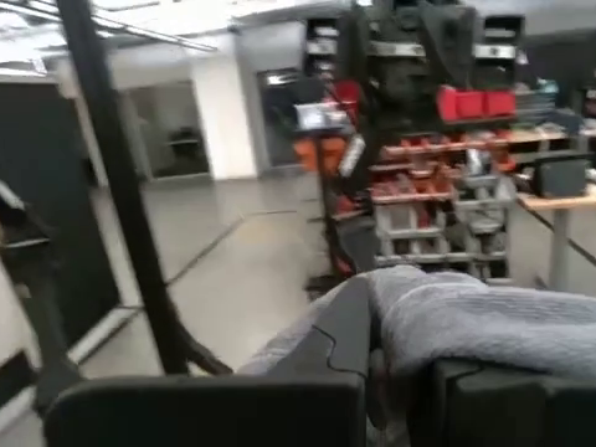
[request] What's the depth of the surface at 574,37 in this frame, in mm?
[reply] 4203
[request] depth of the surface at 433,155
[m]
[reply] 2.122
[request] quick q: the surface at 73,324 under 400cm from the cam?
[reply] Yes.
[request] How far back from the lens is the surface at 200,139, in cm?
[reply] 597.8
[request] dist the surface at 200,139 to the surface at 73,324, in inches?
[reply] 144.0
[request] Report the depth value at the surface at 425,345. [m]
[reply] 0.067
